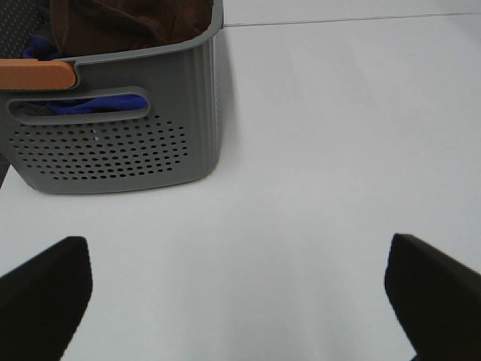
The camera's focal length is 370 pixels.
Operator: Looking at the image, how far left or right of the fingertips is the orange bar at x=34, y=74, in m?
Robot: left 0.158m
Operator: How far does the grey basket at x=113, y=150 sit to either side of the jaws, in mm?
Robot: left 125mm
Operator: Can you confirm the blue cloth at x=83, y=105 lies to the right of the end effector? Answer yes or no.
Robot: no
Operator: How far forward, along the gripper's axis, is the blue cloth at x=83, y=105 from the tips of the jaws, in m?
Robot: around 0.248m
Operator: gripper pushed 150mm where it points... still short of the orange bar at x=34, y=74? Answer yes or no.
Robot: yes
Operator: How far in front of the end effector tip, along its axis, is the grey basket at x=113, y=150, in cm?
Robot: around 26.3cm
